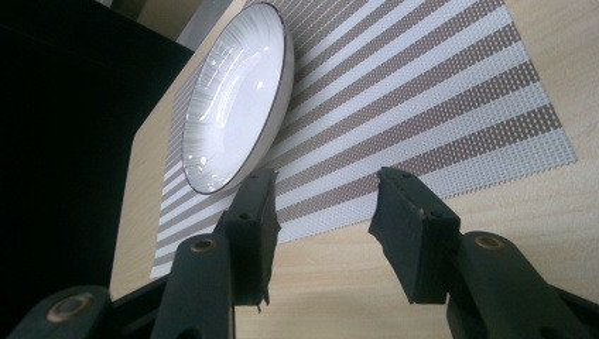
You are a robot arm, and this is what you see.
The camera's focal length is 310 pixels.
1. Give the pixel coordinates of the placemat. Format: JSON
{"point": [437, 91]}
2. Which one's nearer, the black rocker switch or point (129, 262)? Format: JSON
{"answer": null}
3. Where in the image can you see the bowl? Format: JSON
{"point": [233, 106]}
4. How far off is point (523, 257) from point (209, 222)? Use mm. Format: JSON
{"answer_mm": 299}
